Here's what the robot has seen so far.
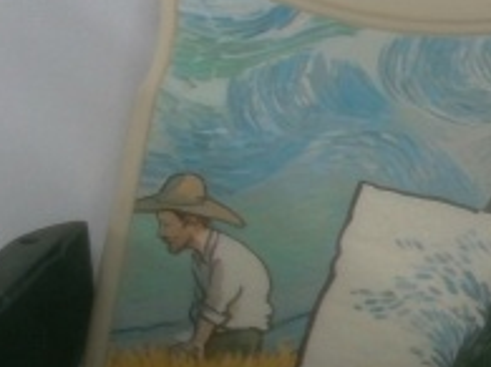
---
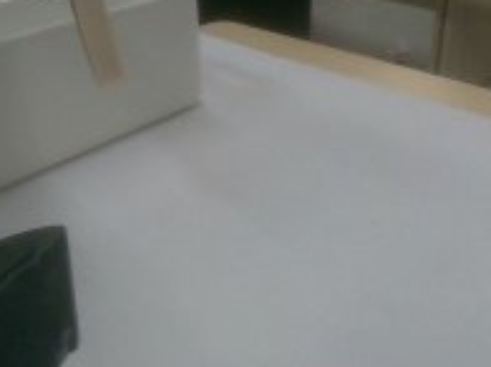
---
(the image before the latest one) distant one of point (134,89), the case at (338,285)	point (134,89)
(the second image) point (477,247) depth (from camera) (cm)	28.6
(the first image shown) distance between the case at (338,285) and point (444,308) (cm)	1.8
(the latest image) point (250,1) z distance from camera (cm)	144.7
